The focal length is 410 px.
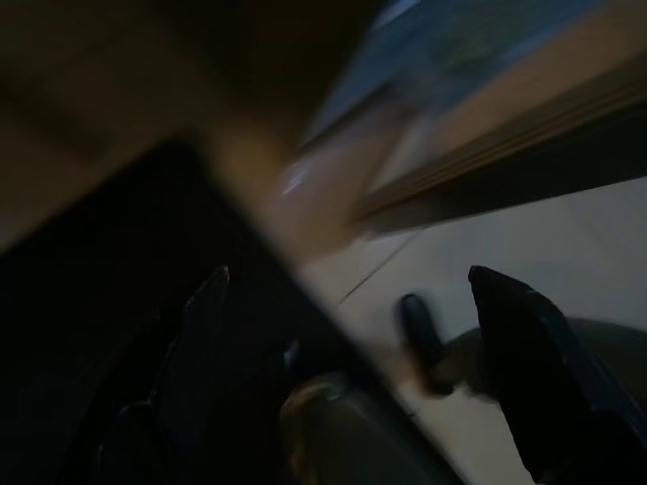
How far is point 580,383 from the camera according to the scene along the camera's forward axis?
0.067 meters

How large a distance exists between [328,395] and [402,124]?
0.583 m

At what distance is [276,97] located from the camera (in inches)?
29.45

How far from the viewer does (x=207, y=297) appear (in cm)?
7.9

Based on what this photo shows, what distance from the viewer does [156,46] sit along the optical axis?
0.818 meters

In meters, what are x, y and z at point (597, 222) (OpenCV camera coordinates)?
(0.750, -0.054, 1.088)

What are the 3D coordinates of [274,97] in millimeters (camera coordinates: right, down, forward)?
(-87, -269, 751)

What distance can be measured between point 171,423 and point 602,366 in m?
0.078

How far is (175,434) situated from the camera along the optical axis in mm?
75

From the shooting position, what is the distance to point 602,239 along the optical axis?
1.085 m

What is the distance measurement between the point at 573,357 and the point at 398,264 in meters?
0.674

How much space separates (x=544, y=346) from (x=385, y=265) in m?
0.660

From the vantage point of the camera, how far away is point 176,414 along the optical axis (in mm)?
77

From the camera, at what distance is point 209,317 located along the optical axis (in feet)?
0.274

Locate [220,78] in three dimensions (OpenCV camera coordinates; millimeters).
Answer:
(-206, -337, 829)

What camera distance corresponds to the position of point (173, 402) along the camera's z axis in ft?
0.249

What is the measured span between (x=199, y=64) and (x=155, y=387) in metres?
0.881
